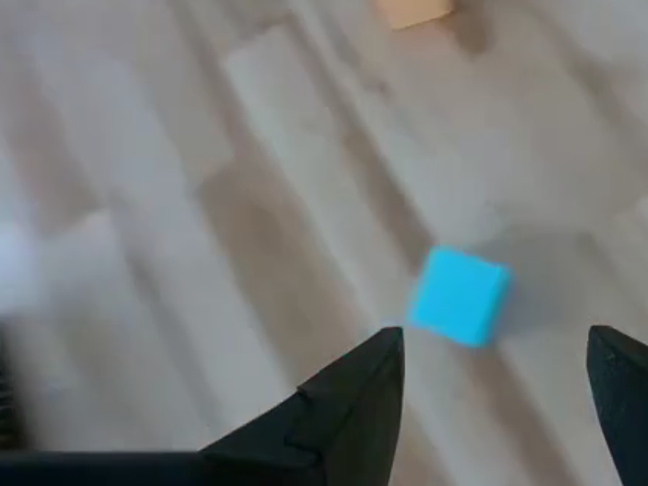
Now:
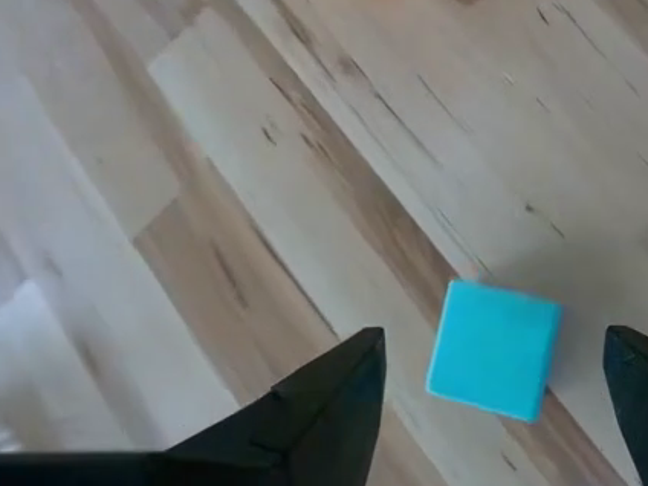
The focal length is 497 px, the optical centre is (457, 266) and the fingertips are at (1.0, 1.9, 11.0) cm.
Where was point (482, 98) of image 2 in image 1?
[475, 124]
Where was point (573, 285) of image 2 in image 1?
[522, 261]
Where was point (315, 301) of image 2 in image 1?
[332, 253]
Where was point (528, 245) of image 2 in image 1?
[490, 231]
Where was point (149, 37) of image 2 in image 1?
[228, 39]
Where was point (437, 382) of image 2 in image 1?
[415, 316]
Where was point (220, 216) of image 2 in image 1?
[264, 181]
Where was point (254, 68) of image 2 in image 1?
[305, 76]
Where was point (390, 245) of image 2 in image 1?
[392, 220]
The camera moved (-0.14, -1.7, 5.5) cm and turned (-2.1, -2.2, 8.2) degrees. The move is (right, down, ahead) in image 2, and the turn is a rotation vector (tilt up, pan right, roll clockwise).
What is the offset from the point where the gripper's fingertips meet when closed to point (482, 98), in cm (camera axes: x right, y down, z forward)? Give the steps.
Match in image 1: (475, 124)
Lens distortion: small
With the camera's turn undone = (475, 124) rotated by (2.1, 2.2, -8.2) degrees = (472, 101)
Parallax in x = 472 - 482 = -10 px
Pixels from centre = 472 - 457 = 15 px
Depth = (focal length * move right - pixels from centre * move ahead) / parallax = (497 * (-0.14) - 15 * 5.5) / (-10) = (-69.58 - 82.5) / (-10) = -152.08 / (-10) = 15.2 cm
Right of the camera = (x - centre x) * depth / focal length = (482 - 457) * 15.2 / 497 = 0.8 cm
Down from the camera = (y - centre y) * depth / focal length = (98 - 266) * 15.2 / 497 = -5.1 cm
Offset = (right, down, depth) - fingertips = (0.8, -5.1, 15.2) - (1.0, 1.9, 11.0) = (-0.2, -7.0, 4.2) cm
Between the fingers? no
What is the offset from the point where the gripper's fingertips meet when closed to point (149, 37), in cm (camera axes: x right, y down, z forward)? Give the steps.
Match in image 1: (228, 39)
Lens distortion: small
With the camera's turn undone = (228, 39) rotated by (2.1, 2.2, -8.2) degrees = (216, 55)
Parallax in x = 216 - 149 = 67 px
Pixels from centre = 216 - 457 = -241 px
Depth = (focal length * move right - pixels from centre * move ahead) / parallax = (497 * (-0.14) - (-241) * 5.5) / 67 = (-69.58 - (-1325.5)) / 67 = 1255.92 / 67 = 18.7 cm
Right of the camera: about -11.7 cm
Down from the camera: about -8.8 cm
Offset = (right, down, depth) - fingertips = (-11.7, -8.8, 18.7) - (1.0, 1.9, 11.0) = (-12.7, -10.7, 7.7) cm
Between the fingers? no
